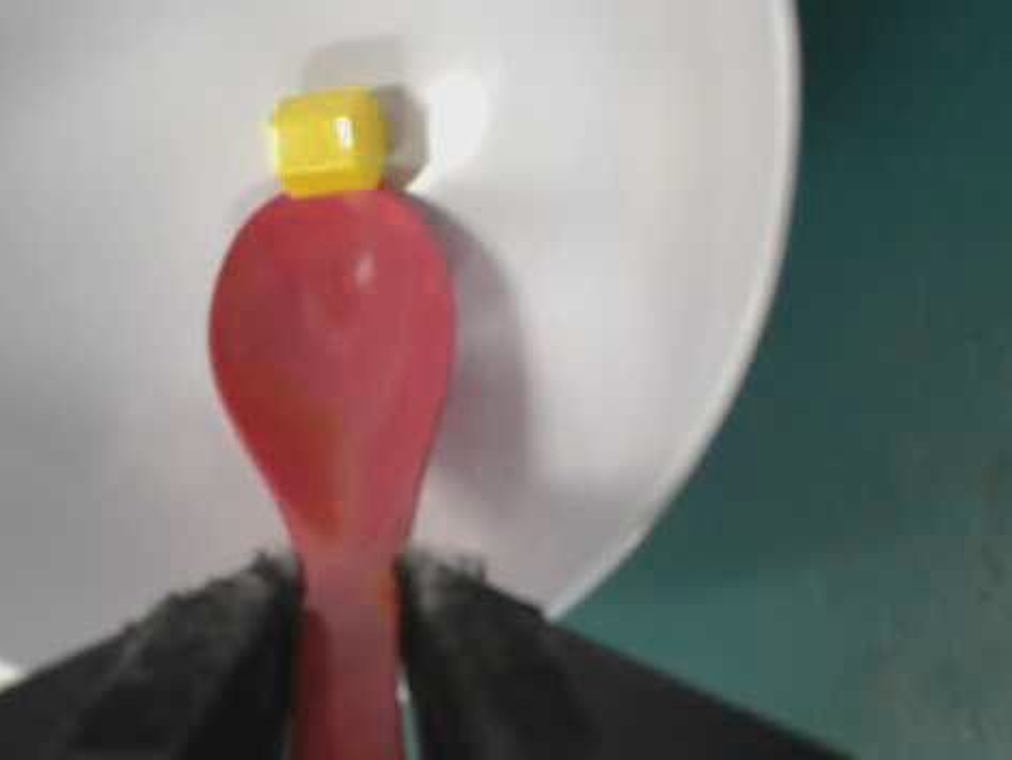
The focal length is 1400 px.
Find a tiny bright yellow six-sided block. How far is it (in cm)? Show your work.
Location: (331, 132)
Endpoints: (272, 150), (385, 135)
Apparent span = sqrt((385 - 272)^2 + (150 - 135)^2) = 114 px
Actual span: about 1.7 cm
Depth = focal length * actual span / apparent span = 1400 * 1.7 / 114 = 20.9 cm
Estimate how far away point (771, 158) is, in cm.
16.3
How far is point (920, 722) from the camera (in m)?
0.243
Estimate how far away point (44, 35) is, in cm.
22.0
